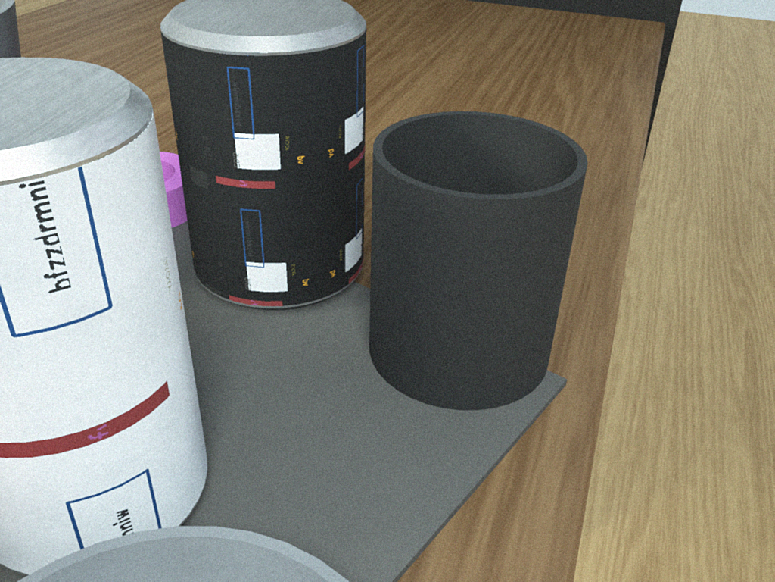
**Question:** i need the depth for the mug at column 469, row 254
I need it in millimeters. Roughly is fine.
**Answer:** 223 mm

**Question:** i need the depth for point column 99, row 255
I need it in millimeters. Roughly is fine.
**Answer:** 154 mm

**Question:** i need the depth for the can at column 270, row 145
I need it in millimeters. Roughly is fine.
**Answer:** 259 mm

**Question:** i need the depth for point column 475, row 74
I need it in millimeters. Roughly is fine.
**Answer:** 570 mm

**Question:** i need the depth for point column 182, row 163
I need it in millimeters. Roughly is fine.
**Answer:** 282 mm

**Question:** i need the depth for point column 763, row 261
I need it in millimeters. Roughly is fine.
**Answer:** 1928 mm

